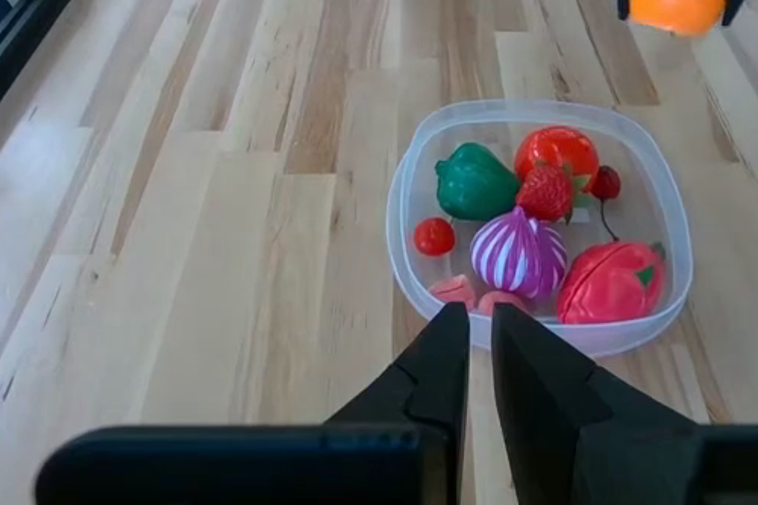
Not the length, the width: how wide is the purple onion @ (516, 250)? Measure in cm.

~5.6 centimeters

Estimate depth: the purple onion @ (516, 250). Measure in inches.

~11.1 inches

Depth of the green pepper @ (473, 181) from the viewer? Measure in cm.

~31.2 centimeters

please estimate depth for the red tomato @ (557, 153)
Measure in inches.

~12.5 inches

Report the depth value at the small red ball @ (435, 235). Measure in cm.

~31.7 centimeters

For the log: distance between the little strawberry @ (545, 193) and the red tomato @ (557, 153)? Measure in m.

~0.029 meters

